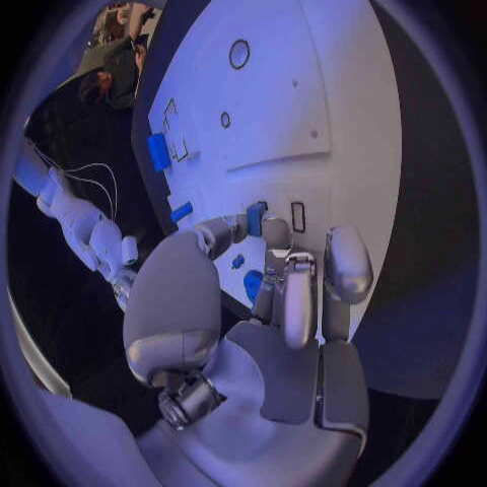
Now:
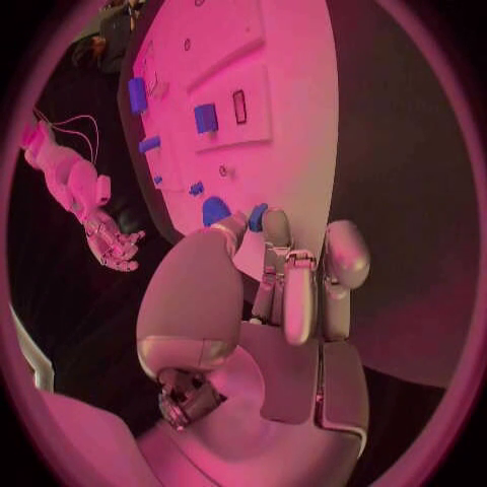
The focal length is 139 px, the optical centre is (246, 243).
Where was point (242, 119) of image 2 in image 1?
[301, 228]
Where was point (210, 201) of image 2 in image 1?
[255, 278]
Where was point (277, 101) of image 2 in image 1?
[337, 218]
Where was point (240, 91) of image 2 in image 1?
[301, 203]
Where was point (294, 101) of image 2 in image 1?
[353, 222]
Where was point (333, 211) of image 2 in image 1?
[371, 302]
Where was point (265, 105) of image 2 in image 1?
[326, 222]
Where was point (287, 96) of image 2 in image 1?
[347, 216]
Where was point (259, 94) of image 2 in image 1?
[320, 211]
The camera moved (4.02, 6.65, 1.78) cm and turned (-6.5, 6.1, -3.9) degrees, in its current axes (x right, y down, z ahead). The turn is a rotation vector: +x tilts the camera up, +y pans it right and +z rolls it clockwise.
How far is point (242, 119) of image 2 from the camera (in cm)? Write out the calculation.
Same point in image 1: (301, 228)
Lens distortion: too large to triangulate
Depth ≈ 10.4 cm
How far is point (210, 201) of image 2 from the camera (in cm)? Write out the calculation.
Same point in image 1: (255, 278)
Lens distortion: too large to triangulate
Depth ≈ 19.0 cm
